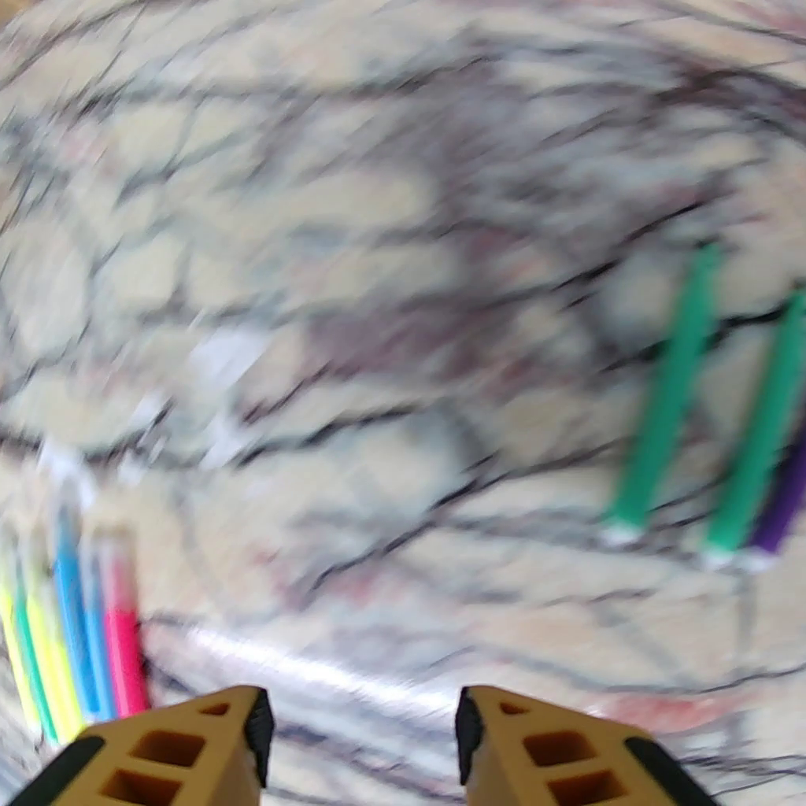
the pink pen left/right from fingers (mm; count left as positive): +127
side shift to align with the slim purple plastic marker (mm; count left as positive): -159
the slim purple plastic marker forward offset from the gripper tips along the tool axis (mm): 61
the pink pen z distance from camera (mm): 233
